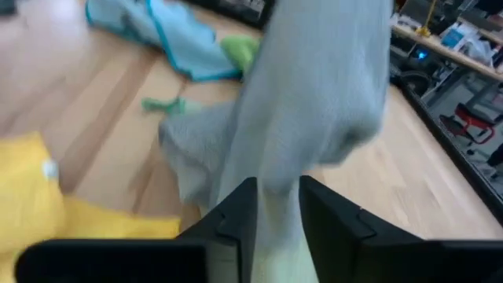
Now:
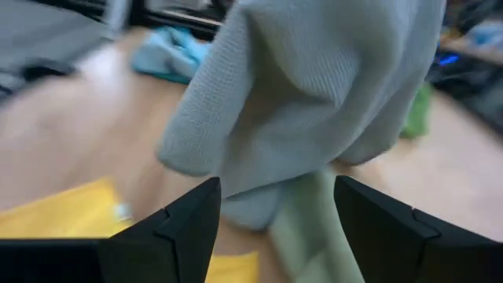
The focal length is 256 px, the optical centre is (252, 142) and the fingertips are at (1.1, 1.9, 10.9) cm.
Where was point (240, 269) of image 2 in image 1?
[161, 232]
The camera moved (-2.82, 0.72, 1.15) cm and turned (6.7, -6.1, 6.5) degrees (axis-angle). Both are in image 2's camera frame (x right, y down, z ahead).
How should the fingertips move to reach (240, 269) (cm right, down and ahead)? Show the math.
In image 1: (161, 232)
Lens distortion: small
Corrected for the turn = (161, 232) rotated by (-6.7, 6.1, -6.5) degrees = (199, 272)
Shift in x = 199 − 240 = -41 px
Pixels from centre = 199 − 252 = -53 px
Depth = (focal length × move right − pixels from centre × move ahead) ÷ shift = (256 × (-2.82) − (-53) × 1.15) ÷ (-41) = (-721.92 − (-60.95)) ÷ (-41) = -660.97 ÷ (-41) = 16.1 cm
Right of the camera = (x − centre x) × depth ÷ focal length = (240 − 252) × 16.1 ÷ 256 = -0.8 cm
Down from the camera = (y − centre y) × depth ÷ focal length = (269 − 142) × 16.1 ÷ 256 = 8.0 cm
Offset = (right, down, depth) − fingertips = (-0.8, 8.0, 16.1) − (1.1, 1.9, 10.9) = (-1.9, 6.1, 5.2) cm
Would closing now pinch that exact spot? no
